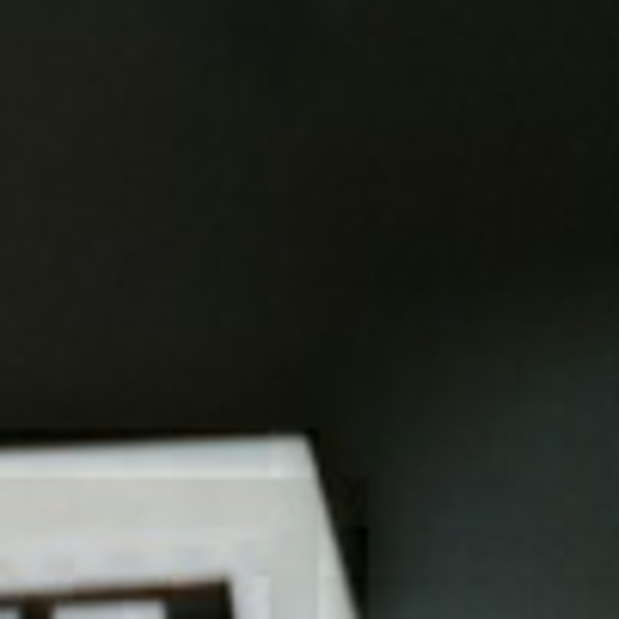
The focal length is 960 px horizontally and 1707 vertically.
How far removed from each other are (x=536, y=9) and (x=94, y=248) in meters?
0.041

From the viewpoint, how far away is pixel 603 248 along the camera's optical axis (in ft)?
0.311

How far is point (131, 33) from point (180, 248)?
1.2cm

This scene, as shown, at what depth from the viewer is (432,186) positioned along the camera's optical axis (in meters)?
0.091

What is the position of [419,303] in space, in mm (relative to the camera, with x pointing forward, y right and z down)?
(92, 10, 0)

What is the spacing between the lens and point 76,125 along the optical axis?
0.085 meters

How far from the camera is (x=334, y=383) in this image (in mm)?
92

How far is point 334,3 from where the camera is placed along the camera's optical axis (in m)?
0.087

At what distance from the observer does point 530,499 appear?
3.82 inches

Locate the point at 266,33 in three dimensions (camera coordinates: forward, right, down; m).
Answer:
(0.086, -0.004, -0.014)

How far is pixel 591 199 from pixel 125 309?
43 millimetres

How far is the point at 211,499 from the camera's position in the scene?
0.078 meters

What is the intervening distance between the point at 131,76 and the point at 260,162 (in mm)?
12

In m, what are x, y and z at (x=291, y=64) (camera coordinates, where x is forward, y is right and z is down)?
(0.087, -0.002, -0.012)

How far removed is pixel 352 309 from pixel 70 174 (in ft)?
0.088

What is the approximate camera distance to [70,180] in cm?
8.5

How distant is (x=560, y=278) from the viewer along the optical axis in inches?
3.72
